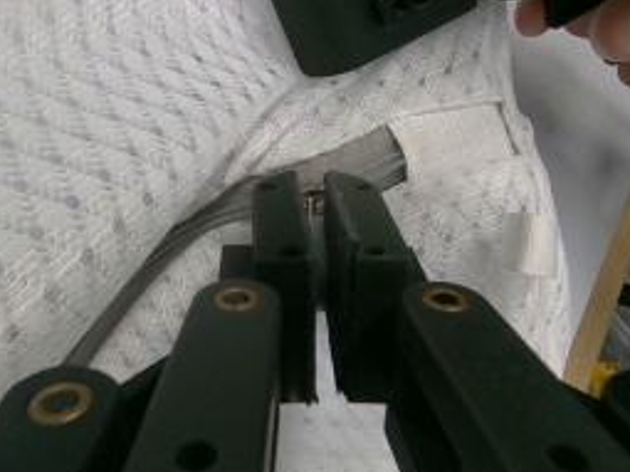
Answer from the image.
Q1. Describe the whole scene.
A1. A black gripper reaches over white, textured mesh fabric with a grey zipper running across it. Another black device is at the top, and part of a hand shows in the upper right corner. A strip of wood-colored material is visible along the right edge.

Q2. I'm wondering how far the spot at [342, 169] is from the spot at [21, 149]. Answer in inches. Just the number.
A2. 2.9

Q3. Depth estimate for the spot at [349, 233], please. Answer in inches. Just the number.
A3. 3.4

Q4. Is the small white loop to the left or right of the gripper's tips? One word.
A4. Right

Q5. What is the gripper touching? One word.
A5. Zipper

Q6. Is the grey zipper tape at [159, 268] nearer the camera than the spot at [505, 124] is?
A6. Yes

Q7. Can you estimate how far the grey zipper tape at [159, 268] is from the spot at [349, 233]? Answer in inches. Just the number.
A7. 1.7

